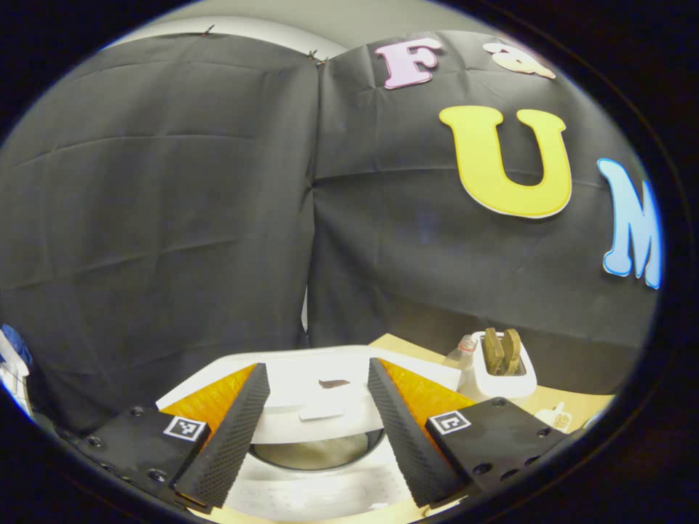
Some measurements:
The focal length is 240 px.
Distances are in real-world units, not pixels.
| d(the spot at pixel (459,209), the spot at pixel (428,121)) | 30.3 centimeters |
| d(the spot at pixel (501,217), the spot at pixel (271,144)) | 73.9 centimeters |
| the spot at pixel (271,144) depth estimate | 67.0 centimeters |
